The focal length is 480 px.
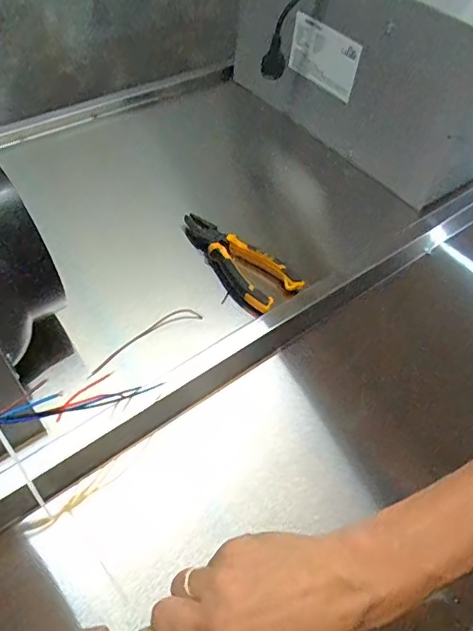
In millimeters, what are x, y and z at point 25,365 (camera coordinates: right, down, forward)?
(-209, 49, 475)

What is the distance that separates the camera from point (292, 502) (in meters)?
0.48

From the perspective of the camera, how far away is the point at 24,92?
1.25 m

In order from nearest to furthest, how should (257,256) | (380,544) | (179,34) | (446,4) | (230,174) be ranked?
(380,544), (257,256), (446,4), (230,174), (179,34)

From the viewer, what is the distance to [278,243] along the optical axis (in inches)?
39.01

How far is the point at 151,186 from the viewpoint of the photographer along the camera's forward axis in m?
1.05

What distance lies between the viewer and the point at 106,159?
40.39 inches

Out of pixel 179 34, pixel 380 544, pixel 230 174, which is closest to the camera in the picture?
pixel 380 544

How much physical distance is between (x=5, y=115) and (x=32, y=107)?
6.40 inches

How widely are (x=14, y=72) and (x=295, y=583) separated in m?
1.35

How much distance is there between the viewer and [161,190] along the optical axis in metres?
1.05

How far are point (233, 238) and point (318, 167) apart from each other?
0.30 meters

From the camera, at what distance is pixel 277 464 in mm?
492

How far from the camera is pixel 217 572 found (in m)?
0.28

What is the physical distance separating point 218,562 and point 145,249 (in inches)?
36.75

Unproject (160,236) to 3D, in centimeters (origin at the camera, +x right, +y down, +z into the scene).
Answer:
(-17.7, -18.3, 111.8)

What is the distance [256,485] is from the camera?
1.567 feet

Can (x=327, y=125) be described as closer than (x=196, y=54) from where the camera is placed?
Yes

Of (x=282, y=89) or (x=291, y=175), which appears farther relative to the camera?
(x=291, y=175)

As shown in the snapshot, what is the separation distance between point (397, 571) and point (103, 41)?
132.6cm

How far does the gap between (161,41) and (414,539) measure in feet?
4.42

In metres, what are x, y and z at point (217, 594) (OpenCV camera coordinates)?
(-0.011, 0.160, 0.276)

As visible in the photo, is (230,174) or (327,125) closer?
(327,125)
